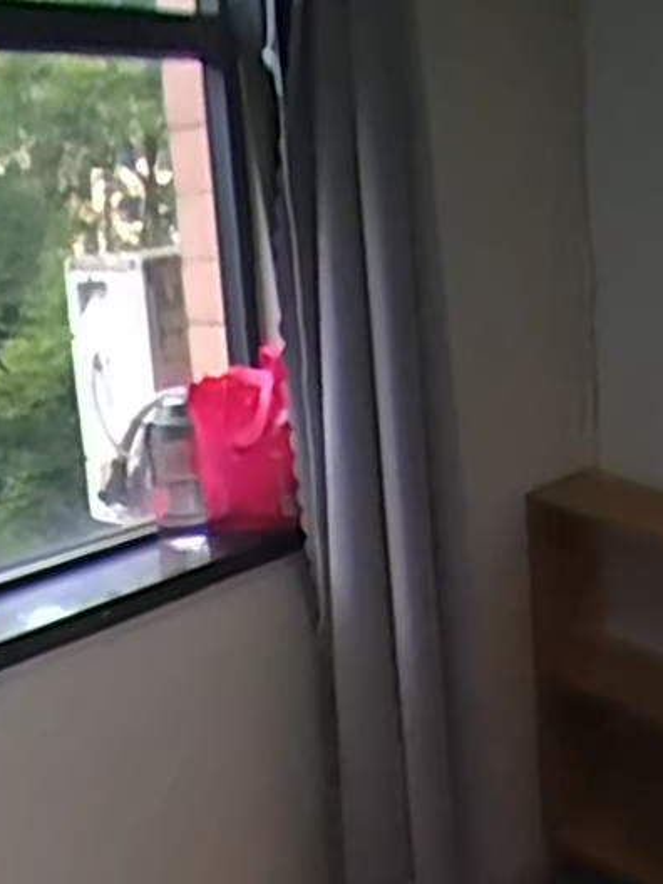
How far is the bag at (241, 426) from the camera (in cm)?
170.8
